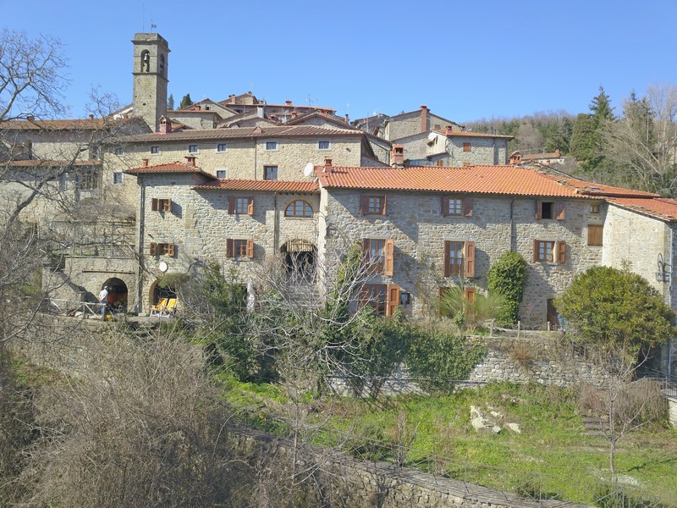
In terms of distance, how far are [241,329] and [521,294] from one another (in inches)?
458

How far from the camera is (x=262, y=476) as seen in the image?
475 inches

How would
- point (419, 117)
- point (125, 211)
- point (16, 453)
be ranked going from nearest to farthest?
point (16, 453) → point (125, 211) → point (419, 117)

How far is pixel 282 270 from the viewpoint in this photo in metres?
21.8

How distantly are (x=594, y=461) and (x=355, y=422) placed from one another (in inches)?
270

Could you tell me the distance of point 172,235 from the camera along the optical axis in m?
25.0

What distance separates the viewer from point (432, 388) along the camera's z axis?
1866 cm

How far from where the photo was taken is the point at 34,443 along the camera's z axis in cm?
1179

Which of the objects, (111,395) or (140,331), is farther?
(140,331)

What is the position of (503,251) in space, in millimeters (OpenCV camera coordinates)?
(7034, -126, 22172)

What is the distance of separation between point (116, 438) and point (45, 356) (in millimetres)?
13098

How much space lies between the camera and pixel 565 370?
18.5 metres

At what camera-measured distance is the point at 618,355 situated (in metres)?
17.9

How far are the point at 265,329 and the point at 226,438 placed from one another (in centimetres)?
568

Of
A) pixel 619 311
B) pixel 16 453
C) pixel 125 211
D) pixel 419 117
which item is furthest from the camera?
pixel 419 117

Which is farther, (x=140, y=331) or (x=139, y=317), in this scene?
(x=139, y=317)

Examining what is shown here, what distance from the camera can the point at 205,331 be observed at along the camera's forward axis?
20094 mm

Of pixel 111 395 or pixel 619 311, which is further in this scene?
pixel 619 311

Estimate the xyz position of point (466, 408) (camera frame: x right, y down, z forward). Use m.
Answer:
(4.36, 5.25, 17.73)

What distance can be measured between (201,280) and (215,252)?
4.96 ft

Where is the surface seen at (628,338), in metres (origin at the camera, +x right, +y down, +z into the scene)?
(9.89, 2.87, 17.80)

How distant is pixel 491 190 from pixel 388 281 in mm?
5821

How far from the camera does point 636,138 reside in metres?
34.7
